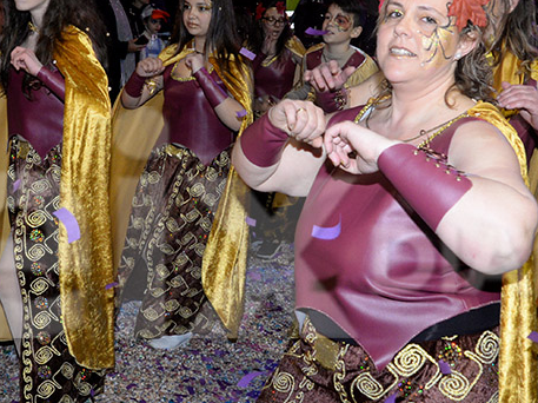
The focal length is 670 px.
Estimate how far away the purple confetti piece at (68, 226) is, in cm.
285.4
